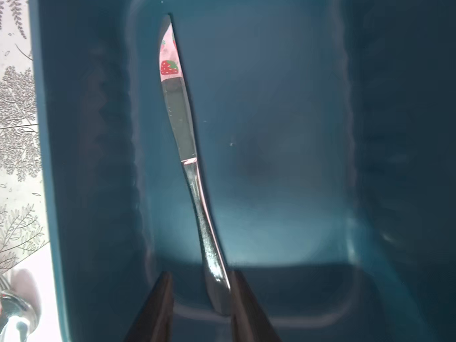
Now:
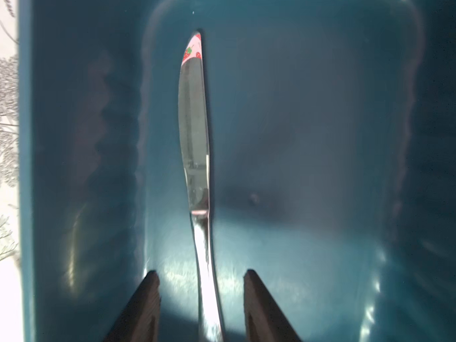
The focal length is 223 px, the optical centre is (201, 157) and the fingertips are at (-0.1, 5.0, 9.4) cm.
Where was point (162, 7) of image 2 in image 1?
[137, 2]
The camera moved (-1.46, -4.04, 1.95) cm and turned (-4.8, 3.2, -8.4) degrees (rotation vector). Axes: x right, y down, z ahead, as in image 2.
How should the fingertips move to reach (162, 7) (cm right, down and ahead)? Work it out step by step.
Same point in image 1: (137, 2)
Lens distortion: small
Without the rotation = (137, 2) rotated by (4.8, -3.2, 8.4) degrees = (145, -40)
Disparity in y = -40 - 7 = -47 px
Pixels from centre = -40 - 157 = -197 px
Depth = (focal length × move down - pixels from centre × move ahead) / disparity = (223 × (-4.04) - (-197) × 1.95) / (-47) = (-900.92 - (-384.15)) / (-47) = -516.77 / (-47) = 11.0 cm
Right of the camera ≈ -1.9 cm
Down from the camera ≈ -6.9 cm
Offset = (right, down, depth) - fingertips = (-1.9, -6.9, 11.0) - (-0.1, 5.0, 9.4) = (-1.8, -11.9, 1.6) cm
Between the fingers? no
